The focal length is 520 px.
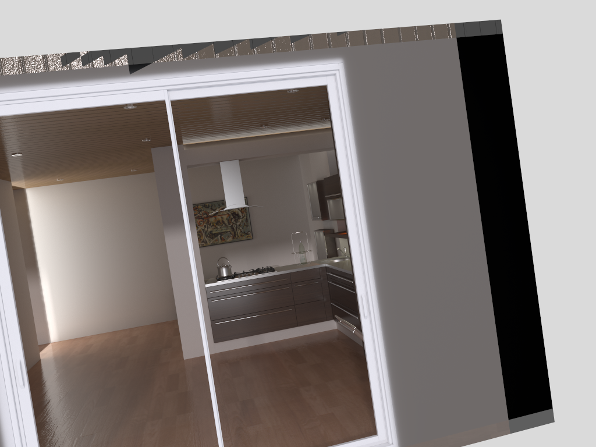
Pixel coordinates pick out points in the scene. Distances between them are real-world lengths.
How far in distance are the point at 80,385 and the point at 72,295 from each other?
3.28m

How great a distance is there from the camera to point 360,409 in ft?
13.8

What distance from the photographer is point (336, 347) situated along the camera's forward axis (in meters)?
6.10

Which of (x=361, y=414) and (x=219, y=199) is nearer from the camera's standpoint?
(x=361, y=414)

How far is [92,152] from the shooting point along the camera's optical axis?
610cm

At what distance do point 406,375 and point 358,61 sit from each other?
6.96ft

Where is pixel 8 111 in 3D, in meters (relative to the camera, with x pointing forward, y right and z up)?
(3.00, -1.68, 0.65)

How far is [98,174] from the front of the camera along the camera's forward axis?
838 cm

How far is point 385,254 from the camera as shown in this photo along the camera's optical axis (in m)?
3.45

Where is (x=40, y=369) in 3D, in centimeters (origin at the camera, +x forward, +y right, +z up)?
(716, -357, -202)

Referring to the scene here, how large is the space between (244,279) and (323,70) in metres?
3.78

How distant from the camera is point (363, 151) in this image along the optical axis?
342 cm

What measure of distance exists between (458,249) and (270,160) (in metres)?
6.54

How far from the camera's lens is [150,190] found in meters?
9.29

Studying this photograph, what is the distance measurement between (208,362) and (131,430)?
176 centimetres

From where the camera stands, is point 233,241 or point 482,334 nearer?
point 482,334

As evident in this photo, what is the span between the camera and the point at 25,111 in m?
3.02

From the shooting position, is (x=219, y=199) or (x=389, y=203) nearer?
(x=389, y=203)

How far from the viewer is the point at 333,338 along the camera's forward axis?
6.51 metres

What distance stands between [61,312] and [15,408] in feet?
21.3

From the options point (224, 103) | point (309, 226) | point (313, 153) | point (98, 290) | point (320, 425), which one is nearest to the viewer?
point (320, 425)

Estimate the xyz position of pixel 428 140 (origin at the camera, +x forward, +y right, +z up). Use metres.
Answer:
(3.51, 0.89, 0.56)

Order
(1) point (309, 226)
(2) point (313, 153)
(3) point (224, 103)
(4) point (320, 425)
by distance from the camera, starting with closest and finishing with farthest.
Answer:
(4) point (320, 425) → (3) point (224, 103) → (2) point (313, 153) → (1) point (309, 226)
